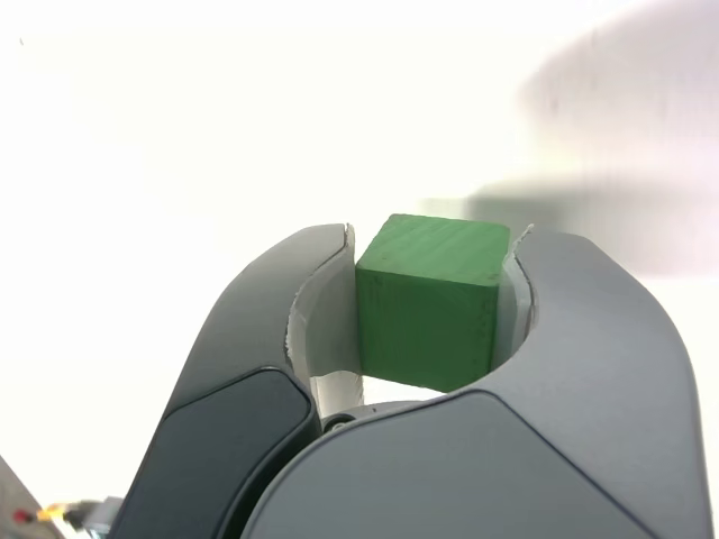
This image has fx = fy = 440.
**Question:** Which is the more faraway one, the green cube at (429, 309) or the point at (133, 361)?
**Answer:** the point at (133, 361)

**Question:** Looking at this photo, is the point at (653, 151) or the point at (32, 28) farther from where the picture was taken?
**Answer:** the point at (32, 28)

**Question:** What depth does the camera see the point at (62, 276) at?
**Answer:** 10.4 inches

